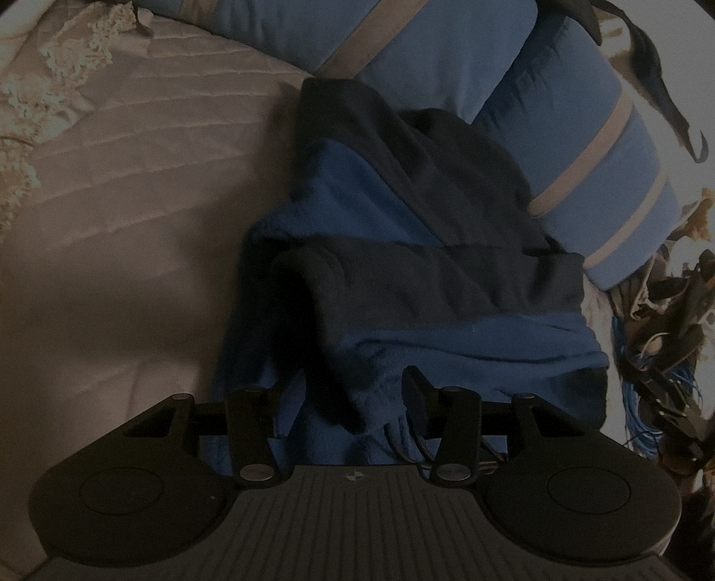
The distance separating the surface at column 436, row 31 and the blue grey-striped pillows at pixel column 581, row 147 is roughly 0.290 m.
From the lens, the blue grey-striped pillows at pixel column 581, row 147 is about 0.386 m away.
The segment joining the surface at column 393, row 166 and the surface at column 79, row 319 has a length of 0.247 m.
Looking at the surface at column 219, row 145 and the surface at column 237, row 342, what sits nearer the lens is the surface at column 237, row 342.
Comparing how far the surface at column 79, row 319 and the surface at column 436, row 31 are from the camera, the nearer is the surface at column 79, row 319.
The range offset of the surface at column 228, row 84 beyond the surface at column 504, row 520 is 0.212 m.
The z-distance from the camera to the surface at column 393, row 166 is 0.252 m.
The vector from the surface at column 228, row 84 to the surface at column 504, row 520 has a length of 0.362 m.
